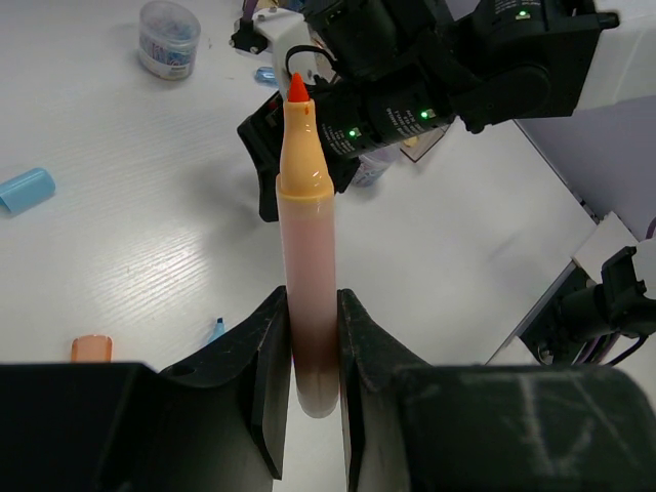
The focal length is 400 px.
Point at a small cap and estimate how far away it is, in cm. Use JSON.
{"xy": [26, 190], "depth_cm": 31.9}
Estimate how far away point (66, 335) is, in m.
0.303
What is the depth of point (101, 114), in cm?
39.0
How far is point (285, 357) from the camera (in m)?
0.083
